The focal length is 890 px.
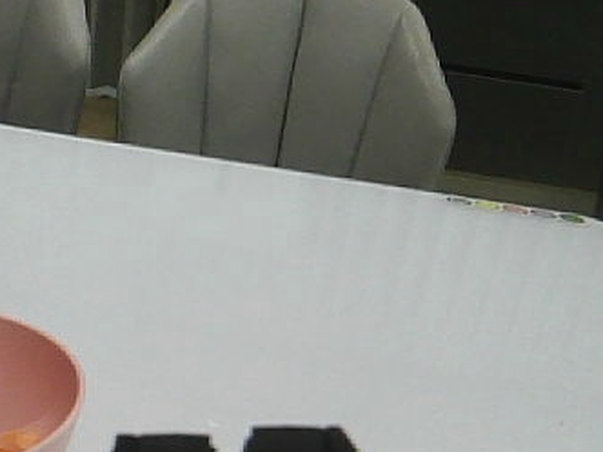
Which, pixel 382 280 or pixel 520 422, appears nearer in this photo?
pixel 520 422

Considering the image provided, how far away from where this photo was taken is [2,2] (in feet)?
4.126

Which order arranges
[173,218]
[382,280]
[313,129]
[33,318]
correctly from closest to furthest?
[33,318]
[382,280]
[173,218]
[313,129]

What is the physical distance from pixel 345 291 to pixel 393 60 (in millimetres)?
644

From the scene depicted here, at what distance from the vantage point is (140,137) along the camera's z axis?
1.199m

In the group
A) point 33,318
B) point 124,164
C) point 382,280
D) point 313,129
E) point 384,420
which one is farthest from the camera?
point 313,129

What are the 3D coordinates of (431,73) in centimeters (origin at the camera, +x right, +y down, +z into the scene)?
(17.0, -20.2, 120.9)

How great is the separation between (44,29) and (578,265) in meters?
0.798

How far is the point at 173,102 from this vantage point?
121.8 centimetres

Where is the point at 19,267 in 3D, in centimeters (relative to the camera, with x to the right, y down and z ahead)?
(-19.7, 2.9, 60.5)

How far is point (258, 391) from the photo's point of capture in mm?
507

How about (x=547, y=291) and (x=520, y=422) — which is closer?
(x=520, y=422)

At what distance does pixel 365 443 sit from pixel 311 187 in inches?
16.77

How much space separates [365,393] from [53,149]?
47.0cm

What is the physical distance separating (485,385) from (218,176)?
0.385 metres

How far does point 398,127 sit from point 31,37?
52.7cm

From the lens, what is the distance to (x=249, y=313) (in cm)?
59.7

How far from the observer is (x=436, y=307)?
656 millimetres

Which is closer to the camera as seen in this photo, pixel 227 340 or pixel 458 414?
pixel 458 414

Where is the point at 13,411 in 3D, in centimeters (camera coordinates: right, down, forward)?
(-13.5, 8.7, 40.5)

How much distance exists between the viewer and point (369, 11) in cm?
126.7

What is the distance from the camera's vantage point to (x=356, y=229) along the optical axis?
0.786 metres

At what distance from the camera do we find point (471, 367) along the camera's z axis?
0.578 m
